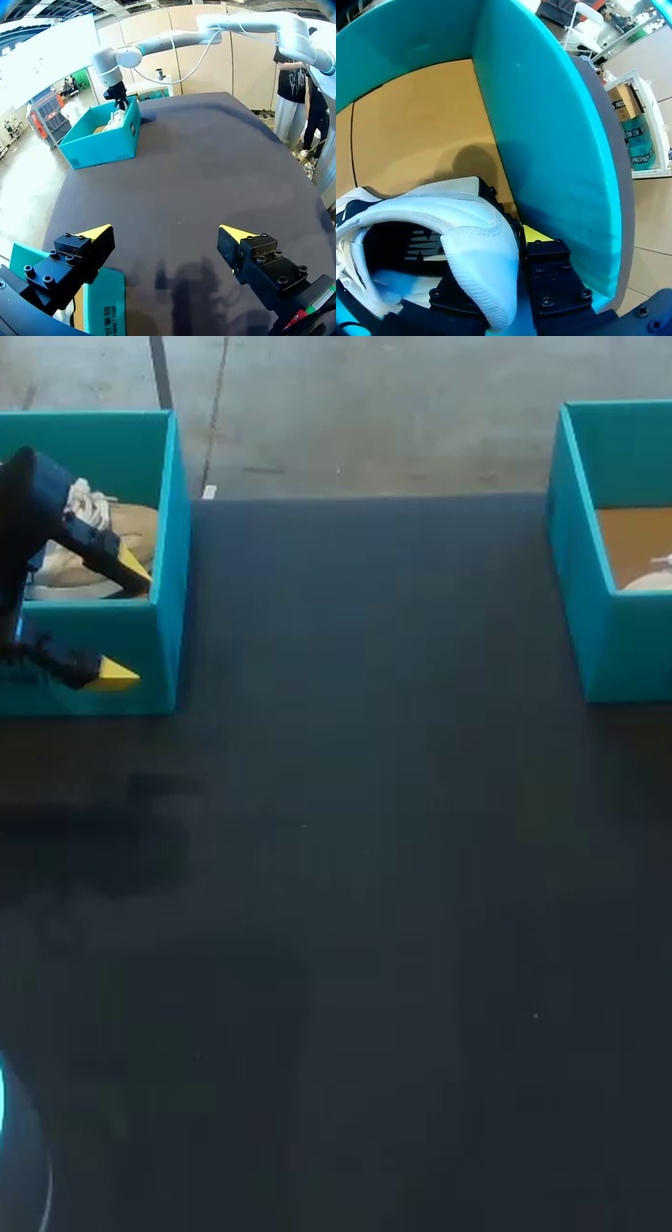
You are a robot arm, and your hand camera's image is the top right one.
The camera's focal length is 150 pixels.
Between the spot at pixel <409, 137> and the spot at pixel <424, 96>, how far is it, in m? Reply in plain English.
Answer: Roughly 0.059 m.
Tell me the distance from the viewpoint to the spot at pixel <563, 220>. Give it in m. Reply in plain English.
Answer: 0.091 m or so.
Does the spot at pixel <556, 189> lie farther from the camera than the spot at pixel <409, 137>? Reply YES or NO.
Answer: NO
distance from camera to the spot at pixel <536, 164>, in m? Reply in plain English.
Answer: It's about 0.107 m away.
Give me the direct distance from the spot at pixel <579, 146> to the spot at pixel <563, 220>. Give it in m. Reply in plain English.
Answer: Around 0.055 m, point to point.
Depth to the spot at pixel <445, 75>, please. Give it in m. Reply in plain English.
Answer: It's 0.167 m away.
What's the camera depth reading for the spot at pixel <579, 146>, in m? Reply in plain English.
Answer: About 0.062 m from the camera.
Are the camera and the spot at pixel <424, 96> separated by more than 0.11 m? Reply YES or NO.
Answer: YES
